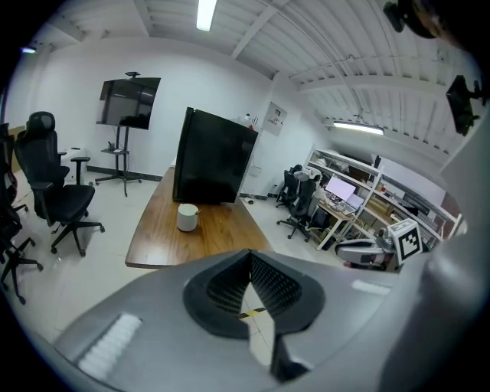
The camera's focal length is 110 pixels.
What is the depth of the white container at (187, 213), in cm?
45.2
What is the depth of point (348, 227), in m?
2.08
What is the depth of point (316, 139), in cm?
296.6
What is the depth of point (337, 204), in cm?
197.5
